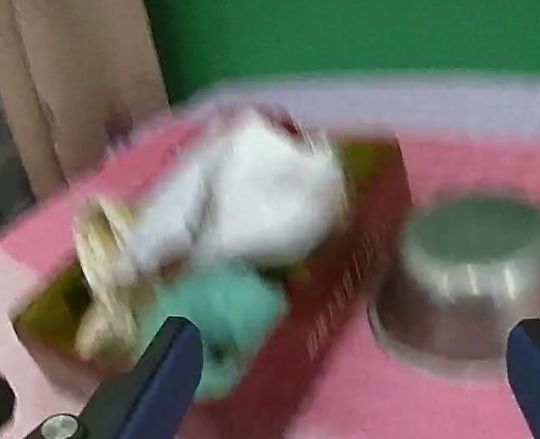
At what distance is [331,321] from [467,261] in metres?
0.07

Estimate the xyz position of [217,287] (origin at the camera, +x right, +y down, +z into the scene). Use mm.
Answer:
(-25, 32, 244)

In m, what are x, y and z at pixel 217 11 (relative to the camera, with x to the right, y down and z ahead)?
(-0.089, -0.315, 0.751)

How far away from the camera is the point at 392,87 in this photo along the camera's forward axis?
1.965 ft

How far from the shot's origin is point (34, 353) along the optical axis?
10.83 inches

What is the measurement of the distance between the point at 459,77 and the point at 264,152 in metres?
0.39

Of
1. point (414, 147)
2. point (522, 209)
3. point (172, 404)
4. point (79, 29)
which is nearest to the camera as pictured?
point (172, 404)

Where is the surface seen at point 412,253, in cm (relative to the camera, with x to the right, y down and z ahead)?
(7.1, 1.8, 25.4)

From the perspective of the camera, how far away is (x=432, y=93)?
54.6 centimetres

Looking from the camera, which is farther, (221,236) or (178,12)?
(178,12)

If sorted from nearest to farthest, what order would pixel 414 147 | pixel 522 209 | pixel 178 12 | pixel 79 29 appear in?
1. pixel 522 209
2. pixel 414 147
3. pixel 79 29
4. pixel 178 12

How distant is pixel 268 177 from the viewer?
0.27 metres

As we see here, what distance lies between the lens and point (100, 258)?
0.967 ft

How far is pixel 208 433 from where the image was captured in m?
0.21

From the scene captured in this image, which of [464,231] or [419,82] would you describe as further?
[419,82]

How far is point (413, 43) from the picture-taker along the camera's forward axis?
22.71 inches

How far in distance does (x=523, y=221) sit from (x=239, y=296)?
0.478ft

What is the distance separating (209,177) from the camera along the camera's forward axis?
10.35 inches

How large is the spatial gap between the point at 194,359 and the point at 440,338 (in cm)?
16.0

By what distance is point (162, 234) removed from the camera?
25.4cm

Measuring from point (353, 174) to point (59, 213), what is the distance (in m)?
0.36

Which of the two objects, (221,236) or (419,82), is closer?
(221,236)

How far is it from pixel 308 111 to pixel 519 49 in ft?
0.84
